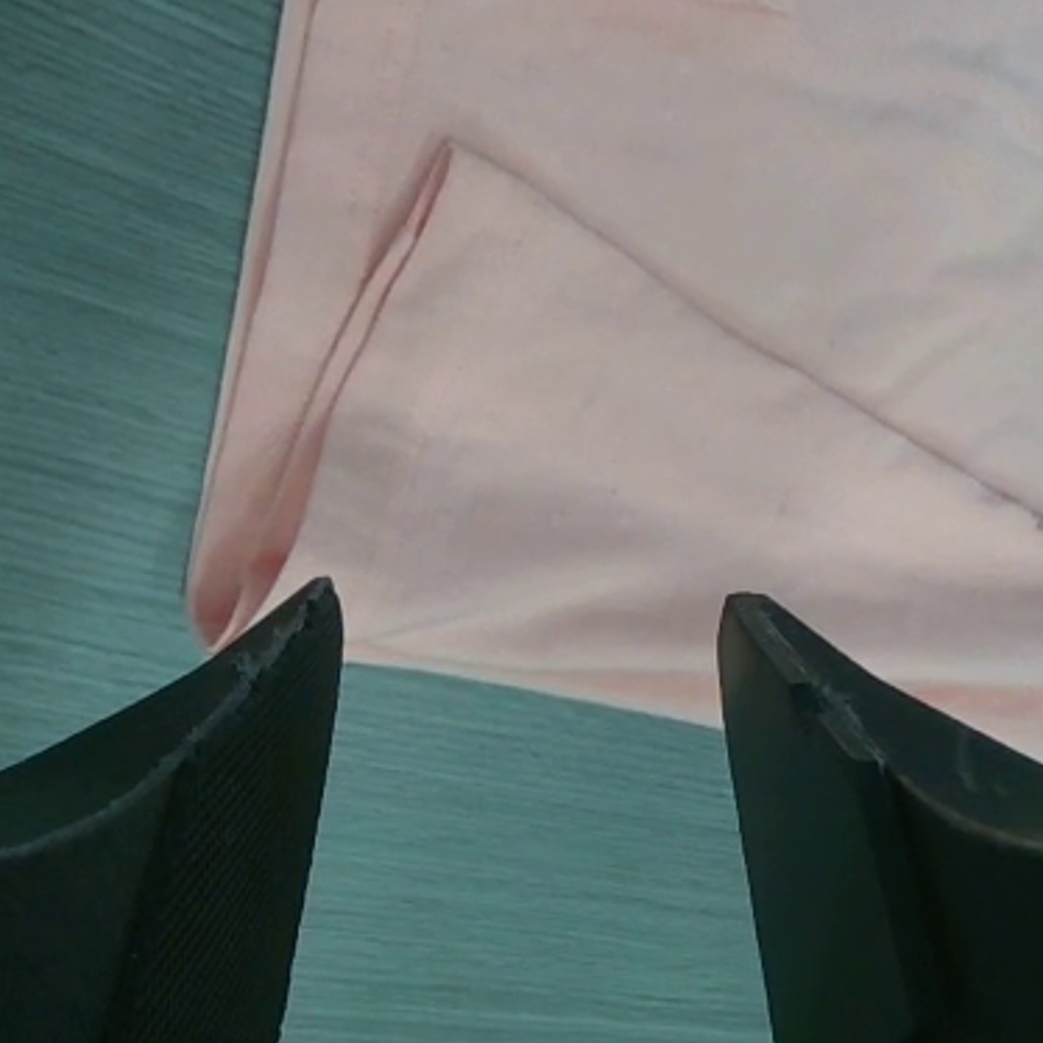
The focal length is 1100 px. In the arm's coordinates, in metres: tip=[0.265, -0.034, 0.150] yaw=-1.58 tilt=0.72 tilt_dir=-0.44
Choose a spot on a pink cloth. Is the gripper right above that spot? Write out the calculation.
Pink cloth: at (891, 213)
Going straight down, the gripper lands at: (354, 423)
Offset right in the image ≈ 0.156 m
Offset up in the image ≈ 0.051 m
Image right, in the arm's axes = (cos(yaw), sin(yaw)) = (cos(-1.58), sin(-1.58)) = (-0.009, -1.000)
Image up, in the arm's axes = (-sin(yaw), cos(yaw)) = (1.000, -0.009)
Move = offset right × image right + offset up × image up = 0.156 × (-0.009, -1.000) + 0.051 × (1.000, -0.009) = (0.050, -0.156) m
New position = tip + move = (0.265, -0.034) + (0.050, -0.156) = (0.315, -0.190) m
Distance to move = √(0.050² + (-0.156)²) = 0.164 m
Lined up (within 0.02 m)? 0.164 ≥ 0.02, so no
